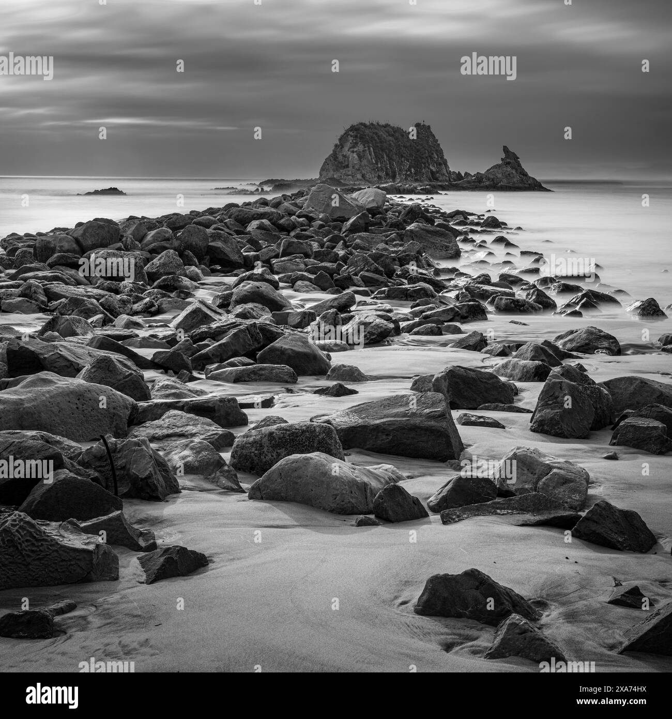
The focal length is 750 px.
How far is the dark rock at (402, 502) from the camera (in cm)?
348.8
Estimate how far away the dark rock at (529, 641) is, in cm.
229.3
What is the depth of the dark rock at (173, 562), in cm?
282.4
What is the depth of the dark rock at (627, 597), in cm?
267.8
